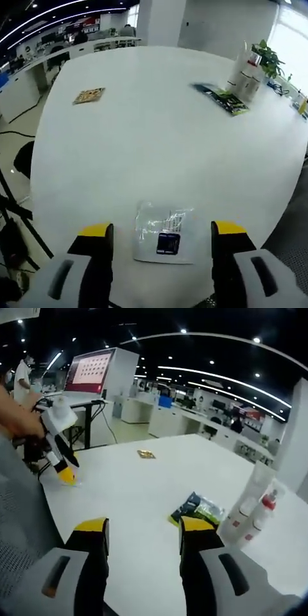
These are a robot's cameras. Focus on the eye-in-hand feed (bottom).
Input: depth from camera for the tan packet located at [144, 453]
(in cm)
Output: About 55.7 cm.
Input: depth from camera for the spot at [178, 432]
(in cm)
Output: About 283.4 cm.
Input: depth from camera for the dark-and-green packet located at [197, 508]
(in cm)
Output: About 34.1 cm.
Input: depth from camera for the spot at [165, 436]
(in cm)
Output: About 301.8 cm.
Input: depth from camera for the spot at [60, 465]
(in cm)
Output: About 25.7 cm.
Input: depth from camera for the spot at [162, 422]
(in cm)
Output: About 296.9 cm.
